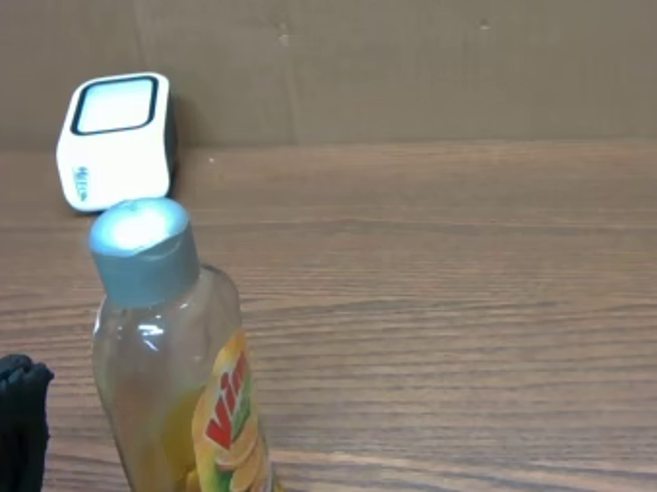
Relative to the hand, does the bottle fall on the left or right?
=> Left.
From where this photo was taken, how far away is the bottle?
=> 202 mm.
